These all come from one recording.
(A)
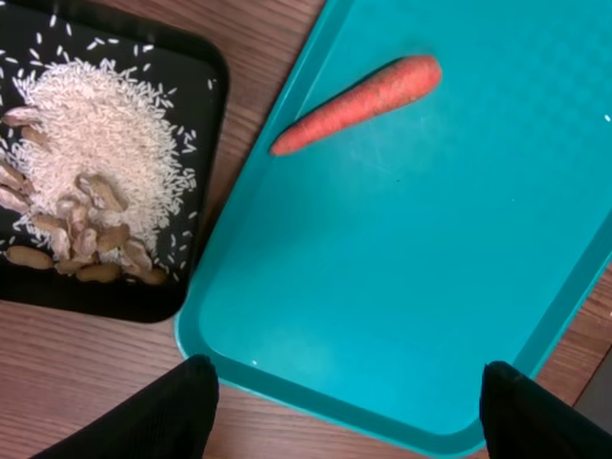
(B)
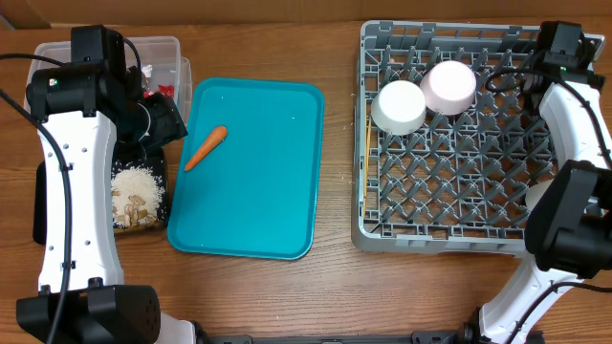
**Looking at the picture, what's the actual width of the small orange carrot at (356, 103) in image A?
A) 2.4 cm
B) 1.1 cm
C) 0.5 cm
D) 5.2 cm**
A)

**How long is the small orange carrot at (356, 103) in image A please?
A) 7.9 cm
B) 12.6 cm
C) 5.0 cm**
B)

